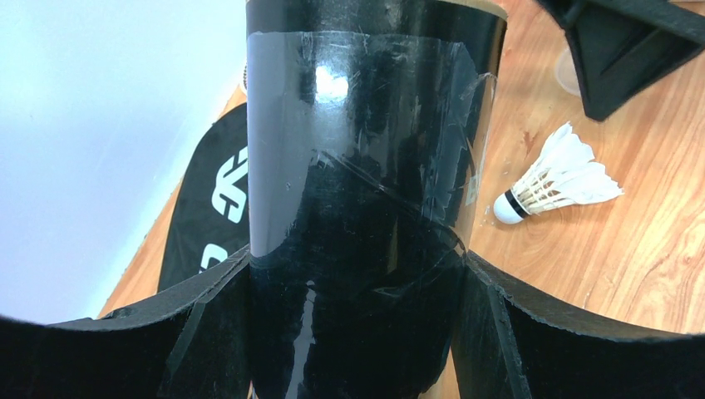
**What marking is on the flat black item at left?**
It has white lettering on it.

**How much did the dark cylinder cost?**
I can't tell its price from the photo.

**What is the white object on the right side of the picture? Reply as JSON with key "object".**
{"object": "shuttlecock"}

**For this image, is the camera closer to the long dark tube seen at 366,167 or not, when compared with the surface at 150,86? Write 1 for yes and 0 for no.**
1

